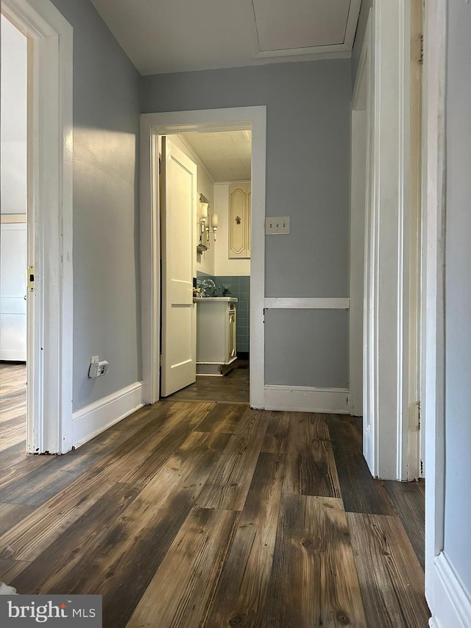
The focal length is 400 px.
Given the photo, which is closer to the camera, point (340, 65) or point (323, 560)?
point (323, 560)

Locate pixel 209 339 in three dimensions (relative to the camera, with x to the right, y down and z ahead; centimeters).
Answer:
(-29, 28, 441)

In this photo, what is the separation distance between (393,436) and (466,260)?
42.1 inches

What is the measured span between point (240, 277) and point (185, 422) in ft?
11.7

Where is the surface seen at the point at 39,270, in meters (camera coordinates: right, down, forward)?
(-0.92, -0.20, 1.88)

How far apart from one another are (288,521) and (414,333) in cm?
89

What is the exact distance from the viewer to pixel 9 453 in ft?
6.24

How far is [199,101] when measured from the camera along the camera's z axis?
2848mm

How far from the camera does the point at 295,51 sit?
8.72 ft

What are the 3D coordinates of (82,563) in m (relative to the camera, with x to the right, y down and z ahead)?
(-0.41, 0.67, 1.08)

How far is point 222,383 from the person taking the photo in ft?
12.6

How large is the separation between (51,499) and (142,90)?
8.91 feet

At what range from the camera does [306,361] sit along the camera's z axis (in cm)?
276

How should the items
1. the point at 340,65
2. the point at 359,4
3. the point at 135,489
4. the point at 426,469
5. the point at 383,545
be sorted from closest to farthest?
the point at 426,469
the point at 383,545
the point at 135,489
the point at 359,4
the point at 340,65

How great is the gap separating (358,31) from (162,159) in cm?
154

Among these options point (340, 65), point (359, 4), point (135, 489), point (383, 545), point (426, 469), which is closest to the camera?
point (426, 469)

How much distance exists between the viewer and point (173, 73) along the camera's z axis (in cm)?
288

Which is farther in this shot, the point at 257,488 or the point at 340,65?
the point at 340,65

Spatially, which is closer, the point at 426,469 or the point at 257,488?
the point at 426,469

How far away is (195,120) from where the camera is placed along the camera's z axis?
2832mm

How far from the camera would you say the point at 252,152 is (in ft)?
9.19

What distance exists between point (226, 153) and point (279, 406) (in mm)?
3201

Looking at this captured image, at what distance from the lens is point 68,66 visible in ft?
6.38
